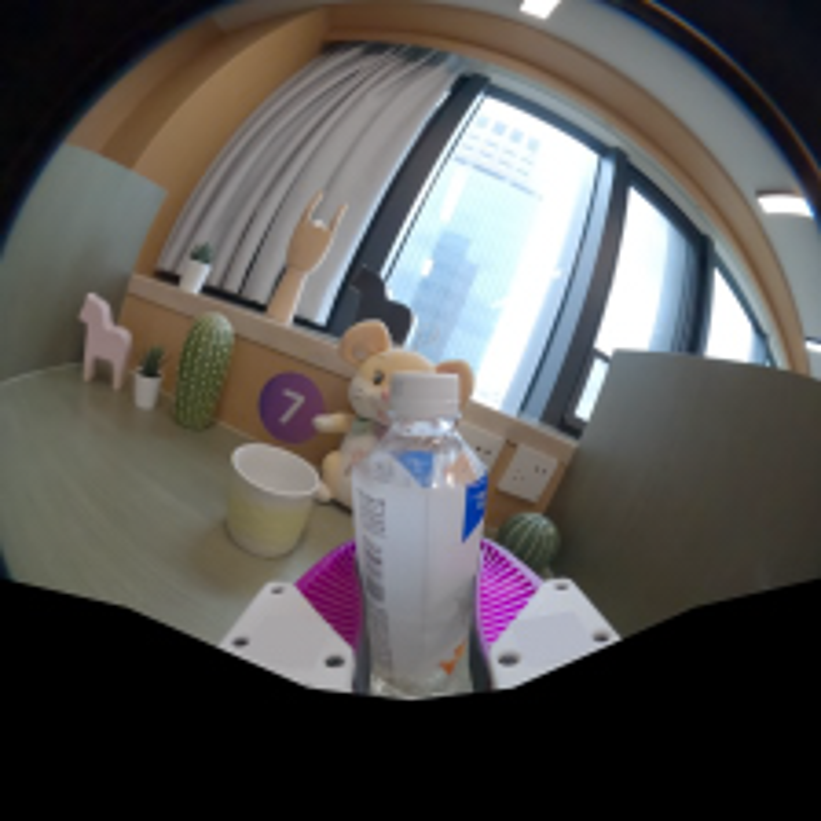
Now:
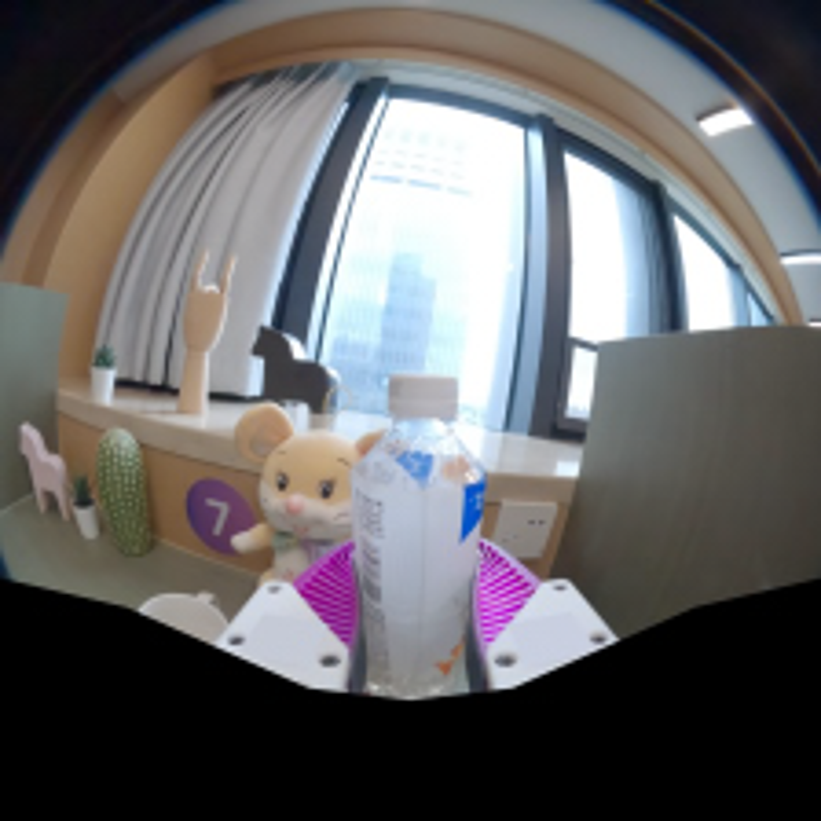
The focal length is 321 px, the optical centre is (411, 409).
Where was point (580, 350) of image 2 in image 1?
[599, 361]
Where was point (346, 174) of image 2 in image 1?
[438, 154]
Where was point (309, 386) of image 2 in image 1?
[394, 322]
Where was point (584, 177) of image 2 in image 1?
[643, 214]
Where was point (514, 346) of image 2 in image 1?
[545, 341]
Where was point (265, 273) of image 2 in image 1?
[354, 222]
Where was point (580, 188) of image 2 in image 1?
[637, 222]
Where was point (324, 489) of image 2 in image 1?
hidden
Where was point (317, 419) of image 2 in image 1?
[394, 348]
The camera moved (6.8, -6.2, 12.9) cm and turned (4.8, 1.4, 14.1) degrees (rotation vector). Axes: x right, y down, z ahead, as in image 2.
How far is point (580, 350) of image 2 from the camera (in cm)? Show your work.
Same point in image 1: (599, 361)
Lens distortion: too large to triangulate
Depth ≈ 99.1 cm
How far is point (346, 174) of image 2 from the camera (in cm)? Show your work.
Same point in image 1: (438, 154)
Lens distortion: too large to triangulate
Depth ≈ 81.4 cm
